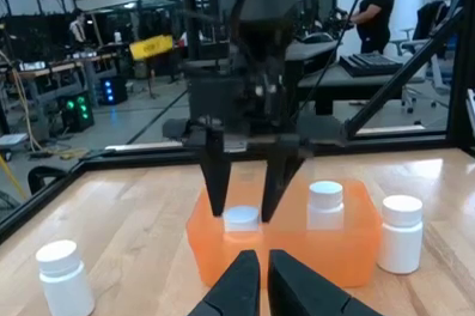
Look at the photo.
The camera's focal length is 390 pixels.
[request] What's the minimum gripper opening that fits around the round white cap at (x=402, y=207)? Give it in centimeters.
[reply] 3.5 centimeters
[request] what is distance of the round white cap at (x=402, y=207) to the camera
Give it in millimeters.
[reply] 367 millimeters
